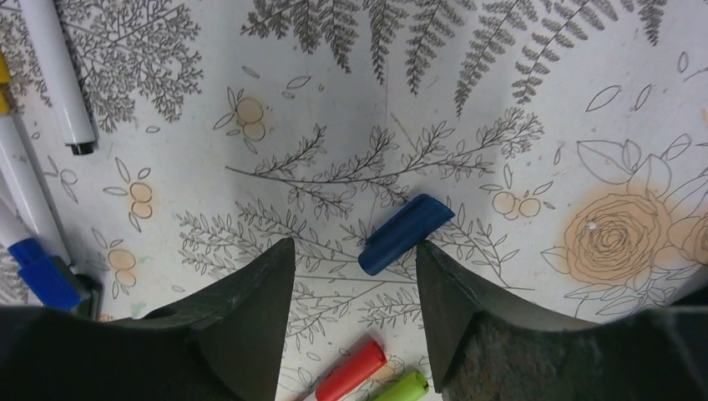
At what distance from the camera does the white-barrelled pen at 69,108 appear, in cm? 13.3
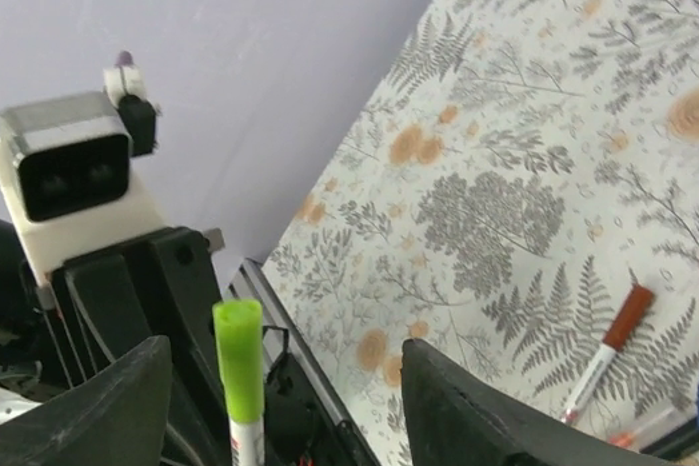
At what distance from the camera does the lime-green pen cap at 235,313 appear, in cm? 15.4
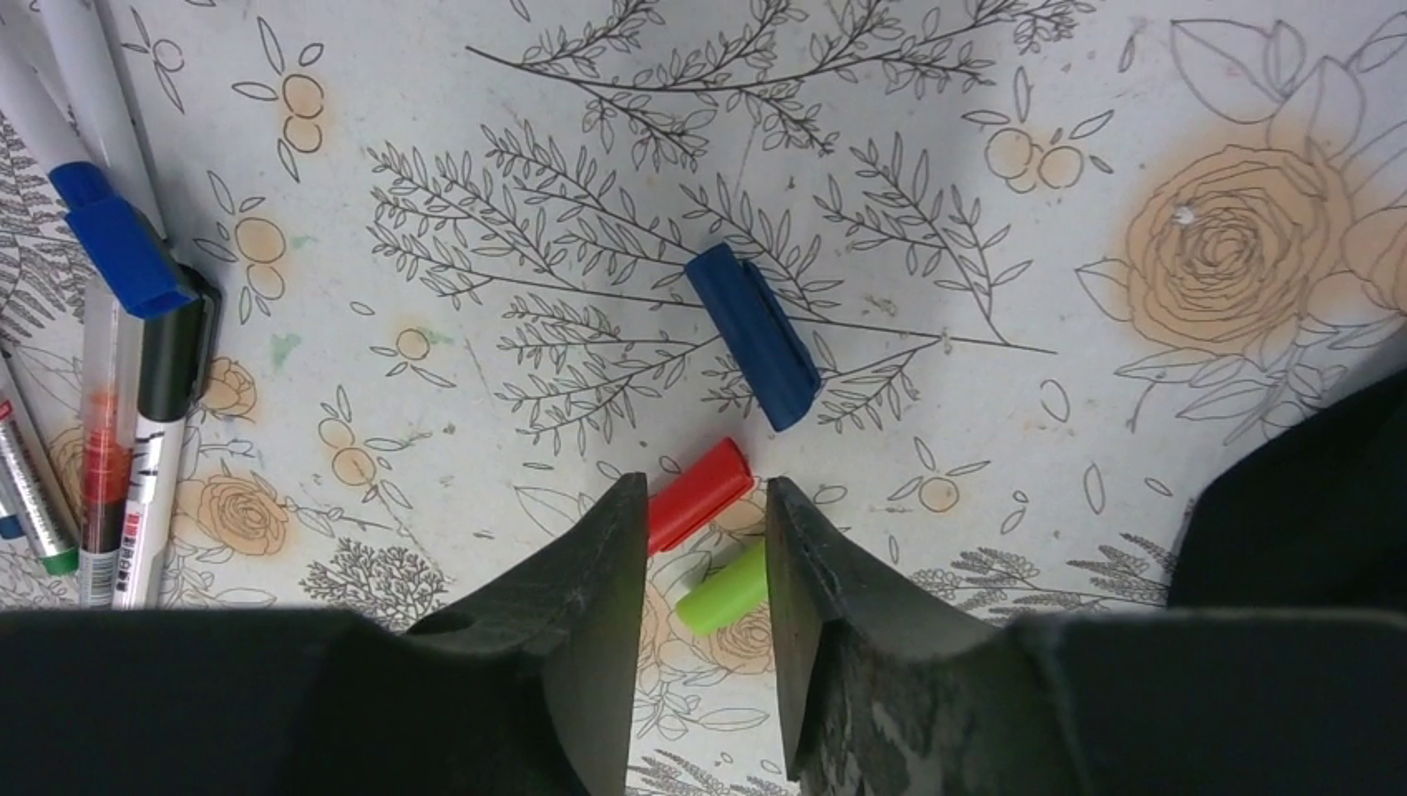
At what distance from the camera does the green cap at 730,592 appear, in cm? 17.9
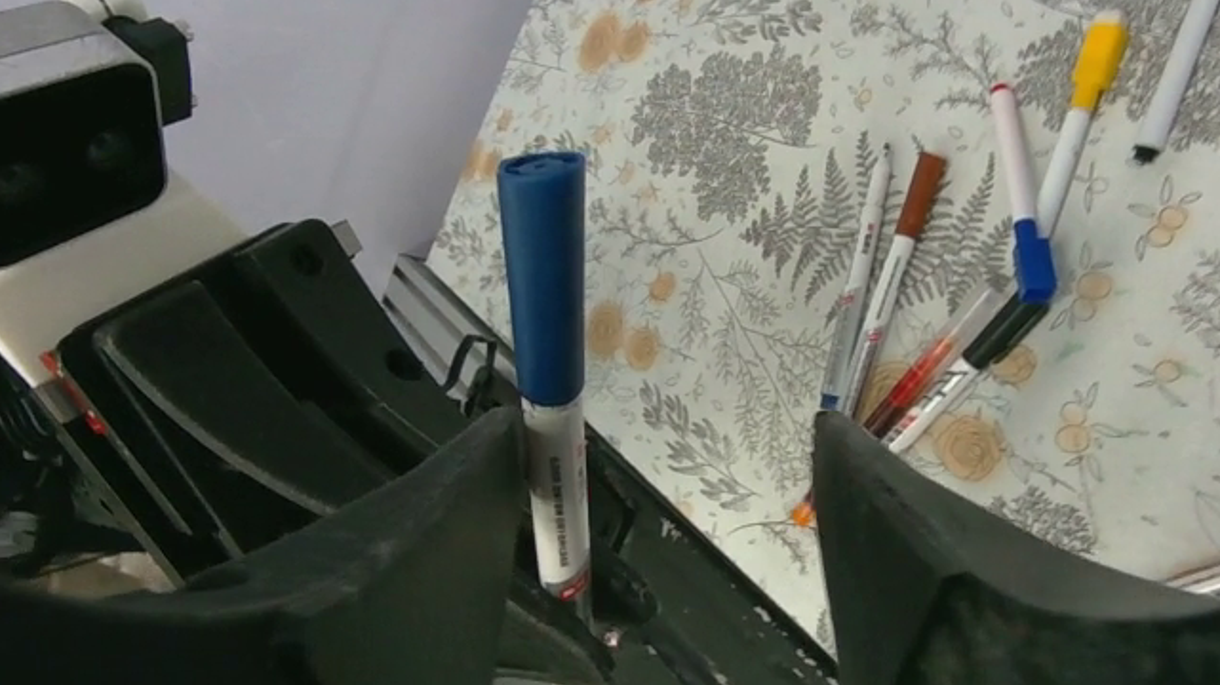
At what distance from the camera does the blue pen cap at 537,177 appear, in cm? 10.6
